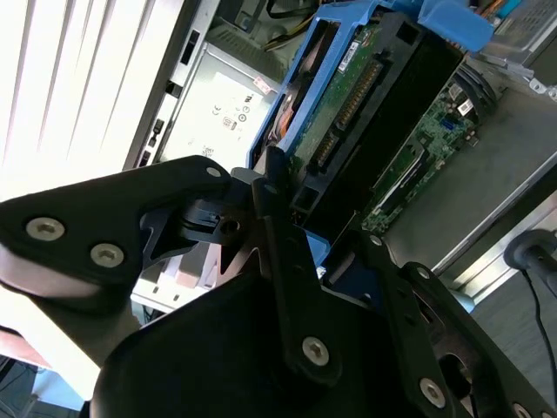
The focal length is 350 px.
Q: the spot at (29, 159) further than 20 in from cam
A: no
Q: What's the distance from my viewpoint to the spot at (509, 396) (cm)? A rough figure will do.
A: 8 cm, roughly.
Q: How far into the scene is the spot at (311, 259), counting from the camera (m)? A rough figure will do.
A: Around 0.09 m.
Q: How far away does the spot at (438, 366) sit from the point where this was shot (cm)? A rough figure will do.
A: It's roughly 8 cm from the lens.
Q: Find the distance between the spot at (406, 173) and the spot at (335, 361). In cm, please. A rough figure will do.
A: ~37 cm
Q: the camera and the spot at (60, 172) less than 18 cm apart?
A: no
